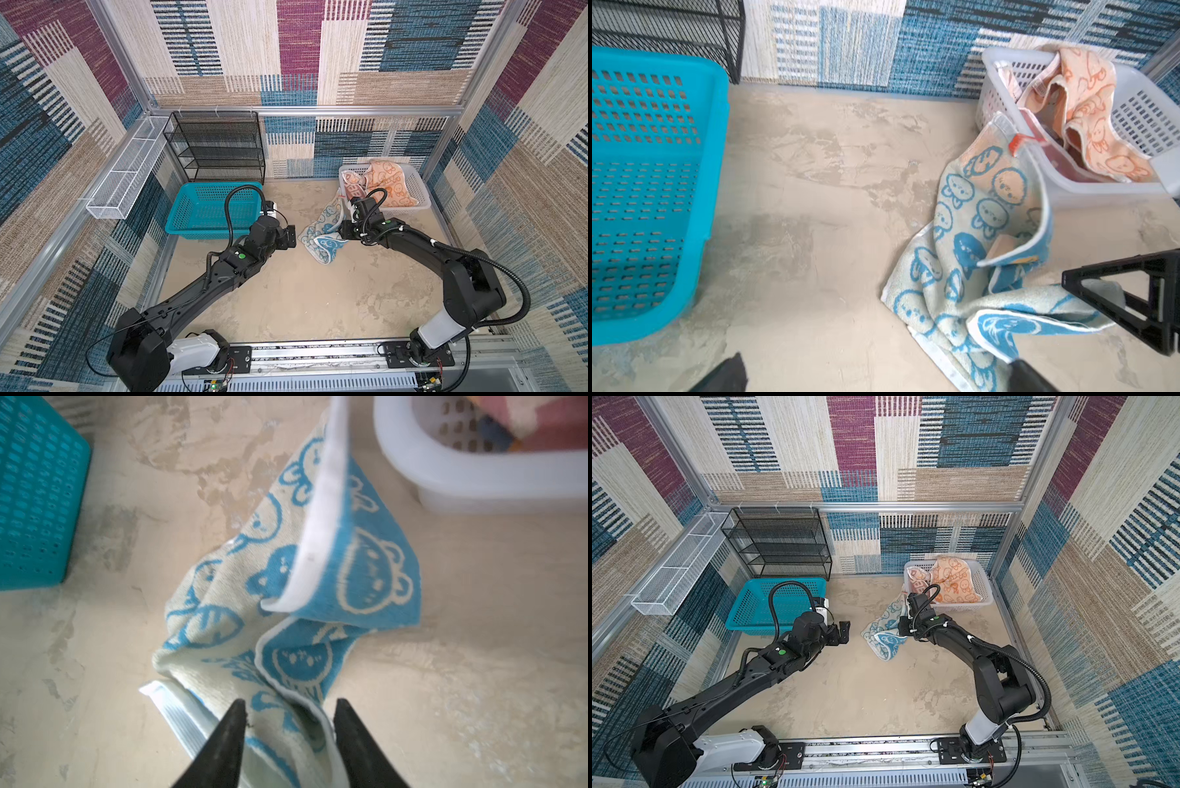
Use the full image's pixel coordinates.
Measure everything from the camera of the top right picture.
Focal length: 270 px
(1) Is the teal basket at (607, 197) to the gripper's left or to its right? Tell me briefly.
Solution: Left for the teal basket at (607, 197).
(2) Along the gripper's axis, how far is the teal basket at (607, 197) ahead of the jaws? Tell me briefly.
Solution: 22.2 cm in the pointing direction.
